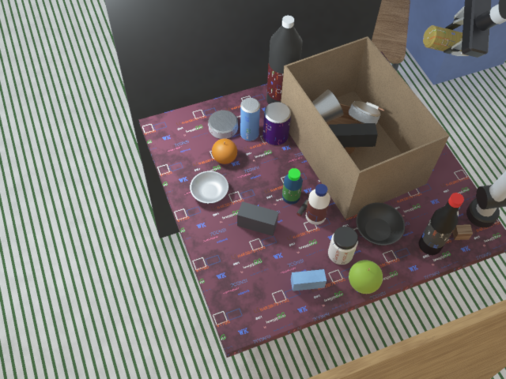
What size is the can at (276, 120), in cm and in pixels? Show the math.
Real span ≈ 12.1 cm
Opposite edges: (275, 145), (278, 103)
Span in the image = √((278 − 275)² + (145 − 103)²) = 42 px
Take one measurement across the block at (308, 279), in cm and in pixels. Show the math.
Real span ≈ 8.3 cm
Opposite edges: (291, 281), (325, 278)
Span in the image = √((325 − 291)² + (281 − 278)²) = 34 px
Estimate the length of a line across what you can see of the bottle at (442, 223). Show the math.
Real span ≈ 5.7 cm
Opposite edges: (432, 217), (453, 230)
Span in the image = √((453 − 432)² + (230 − 217)²) = 25 px
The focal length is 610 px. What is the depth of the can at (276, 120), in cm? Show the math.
Depth = focal length × real span ÷ span in the image = 610 × 12.1 ÷ 42 = 175.7 cm
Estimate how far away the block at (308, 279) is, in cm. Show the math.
Depth = focal length × real span ÷ span in the image = 610 × 8.3 ÷ 34 = 148.9 cm
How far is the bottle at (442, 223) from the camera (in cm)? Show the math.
Depth = focal length × real span ÷ span in the image = 610 × 5.7 ÷ 25 = 139.1 cm
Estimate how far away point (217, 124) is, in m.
1.742
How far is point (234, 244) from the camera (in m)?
1.576
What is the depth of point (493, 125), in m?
2.941
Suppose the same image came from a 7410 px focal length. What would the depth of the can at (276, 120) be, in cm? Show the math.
Depth = focal length × real span ÷ span in the image = 7410 × 12.1 ÷ 42 = 2134.8 cm
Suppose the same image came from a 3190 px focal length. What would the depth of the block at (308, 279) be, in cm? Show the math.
Depth = focal length × real span ÷ span in the image = 3190 × 8.3 ÷ 34 = 778.7 cm
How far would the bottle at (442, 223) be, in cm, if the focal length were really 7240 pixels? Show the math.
Depth = focal length × real span ÷ span in the image = 7240 × 5.7 ÷ 25 = 1650.7 cm
